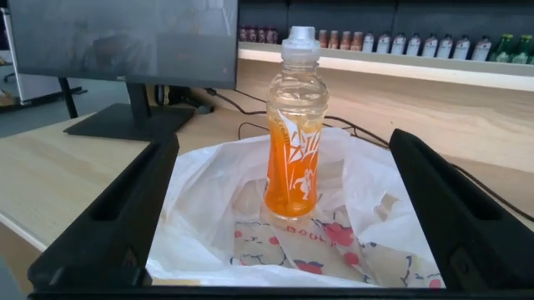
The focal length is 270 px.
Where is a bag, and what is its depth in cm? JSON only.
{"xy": [356, 246], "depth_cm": 31.1}
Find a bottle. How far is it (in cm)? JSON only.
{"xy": [297, 88], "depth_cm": 27.5}
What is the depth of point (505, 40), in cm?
152.2
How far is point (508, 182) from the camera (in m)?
0.454
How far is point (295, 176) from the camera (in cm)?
31.4
